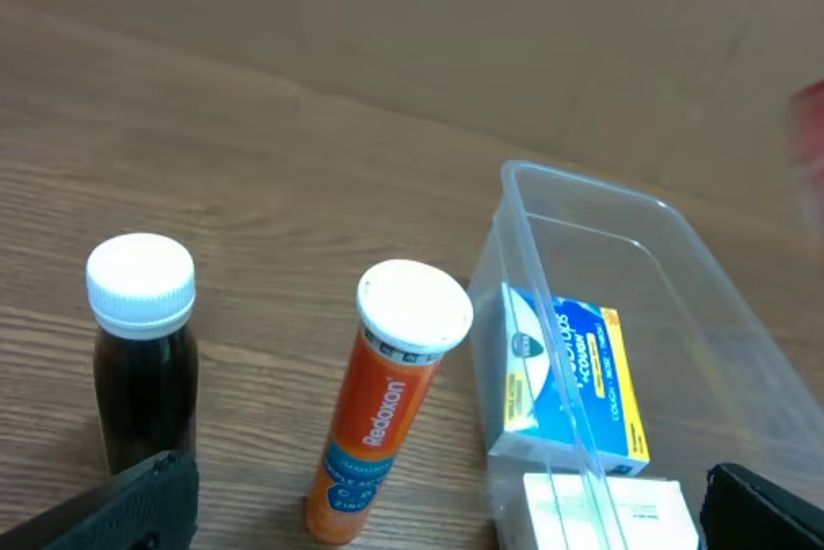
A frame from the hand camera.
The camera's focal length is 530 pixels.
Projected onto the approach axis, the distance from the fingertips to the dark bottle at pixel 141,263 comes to 0.075 metres.
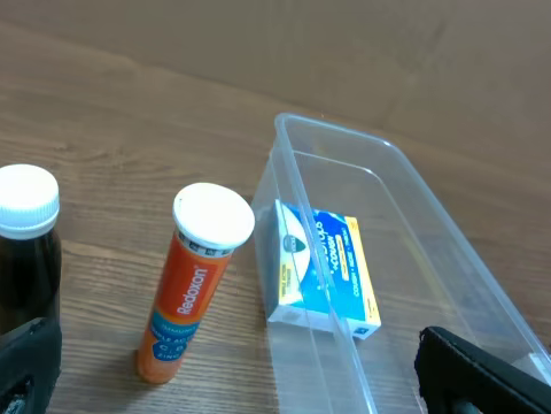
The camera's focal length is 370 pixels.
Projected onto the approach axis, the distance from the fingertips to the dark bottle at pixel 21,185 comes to 0.075 metres.
